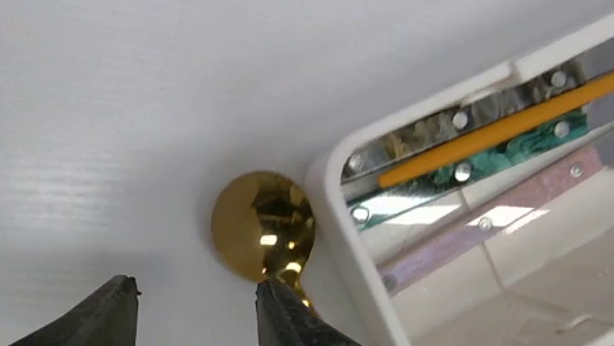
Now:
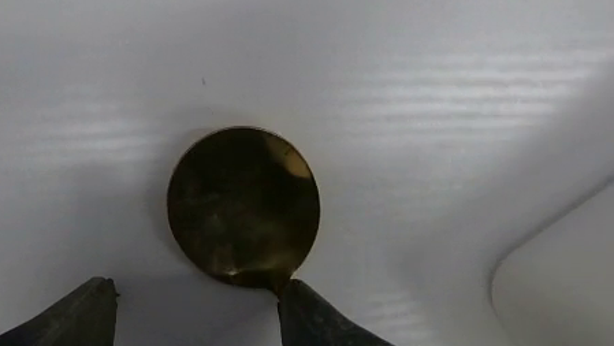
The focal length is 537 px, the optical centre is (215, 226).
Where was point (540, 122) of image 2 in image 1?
[348, 66]
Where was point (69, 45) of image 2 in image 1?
out of view
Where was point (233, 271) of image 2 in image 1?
moved
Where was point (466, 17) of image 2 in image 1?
out of view
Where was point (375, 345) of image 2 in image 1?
on the gripper
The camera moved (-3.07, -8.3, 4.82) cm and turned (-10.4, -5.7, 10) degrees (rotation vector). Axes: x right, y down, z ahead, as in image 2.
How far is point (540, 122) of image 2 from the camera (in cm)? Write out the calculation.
Match in image 1: (348, 66)
Lens distortion: small
With the camera's turn undone = (348, 66) rotated by (10.4, 5.7, -10) degrees = (377, -83)
Parallax in y = -83 - 122 = -205 px
Pixels from centre = -83 - 226 = -309 px
Depth = (focal length * move down - pixels from centre * move ahead) / parallax = (537 * (-8.3) - (-309) * 4.82) / (-205) = (-4457.1 - (-1489.38)) / (-205) = -2967.72 / (-205) = 14.5 cm
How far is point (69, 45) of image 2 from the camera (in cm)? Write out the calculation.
Match in image 1: out of view, so can't triangulate
Depth ≈ 13.6 cm
